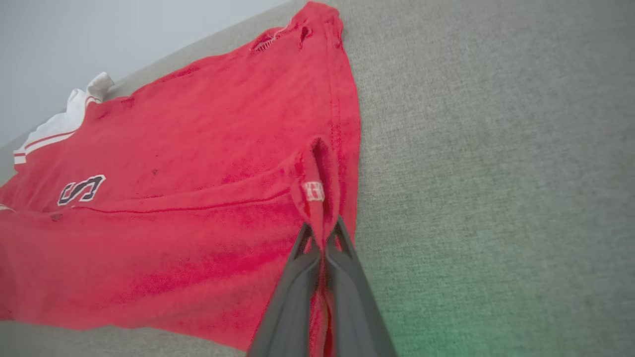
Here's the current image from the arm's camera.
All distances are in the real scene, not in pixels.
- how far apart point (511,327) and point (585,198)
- 68 millimetres
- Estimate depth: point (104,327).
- 167 millimetres
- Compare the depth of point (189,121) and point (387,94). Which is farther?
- point (189,121)
